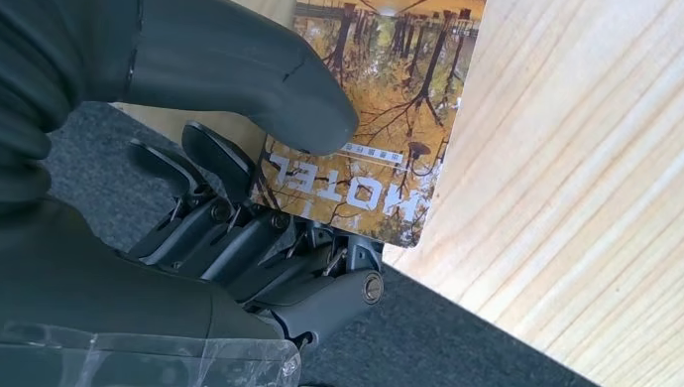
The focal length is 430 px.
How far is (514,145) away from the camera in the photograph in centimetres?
13.8

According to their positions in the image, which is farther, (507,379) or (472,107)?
(507,379)

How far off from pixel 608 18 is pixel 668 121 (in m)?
0.038

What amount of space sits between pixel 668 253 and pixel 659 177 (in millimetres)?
29

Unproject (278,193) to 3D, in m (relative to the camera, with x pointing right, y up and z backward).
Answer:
(-0.021, 0.000, -0.138)

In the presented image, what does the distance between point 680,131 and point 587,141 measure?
27mm

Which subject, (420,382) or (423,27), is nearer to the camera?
(423,27)

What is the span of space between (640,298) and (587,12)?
0.337 feet

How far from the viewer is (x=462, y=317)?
92.6 centimetres

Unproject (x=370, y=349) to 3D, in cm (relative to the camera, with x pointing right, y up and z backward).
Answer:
(6.6, -36.4, -99.1)

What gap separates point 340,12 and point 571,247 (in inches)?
4.39

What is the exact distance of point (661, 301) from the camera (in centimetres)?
15.2

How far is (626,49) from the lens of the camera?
0.404 feet

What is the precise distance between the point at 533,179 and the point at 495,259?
0.033 metres

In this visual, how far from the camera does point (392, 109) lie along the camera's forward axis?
0.415ft

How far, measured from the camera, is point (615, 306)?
155 mm

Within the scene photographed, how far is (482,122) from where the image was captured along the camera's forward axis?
0.449 feet

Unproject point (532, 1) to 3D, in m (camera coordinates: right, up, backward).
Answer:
(0.055, 0.056, -0.122)

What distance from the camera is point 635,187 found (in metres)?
0.138

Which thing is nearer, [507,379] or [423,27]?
[423,27]

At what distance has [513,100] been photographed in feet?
0.436
